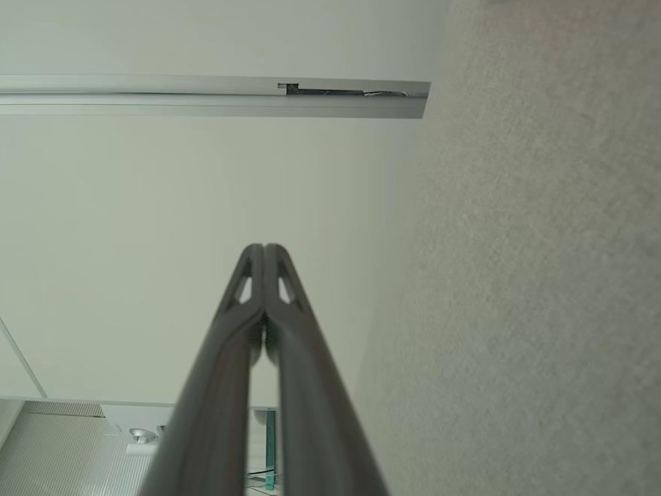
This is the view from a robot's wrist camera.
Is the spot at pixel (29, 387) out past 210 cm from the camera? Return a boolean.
false

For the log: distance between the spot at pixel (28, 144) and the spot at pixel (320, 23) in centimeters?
59.1 cm

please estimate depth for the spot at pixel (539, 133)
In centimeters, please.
20.5 cm

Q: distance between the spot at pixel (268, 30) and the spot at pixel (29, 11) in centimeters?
38.5 cm

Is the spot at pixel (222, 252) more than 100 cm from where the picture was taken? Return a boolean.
false

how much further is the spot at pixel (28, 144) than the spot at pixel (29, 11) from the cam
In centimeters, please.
12.8 cm

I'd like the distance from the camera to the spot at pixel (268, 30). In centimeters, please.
56.7 cm

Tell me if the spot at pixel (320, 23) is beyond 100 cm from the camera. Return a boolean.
false

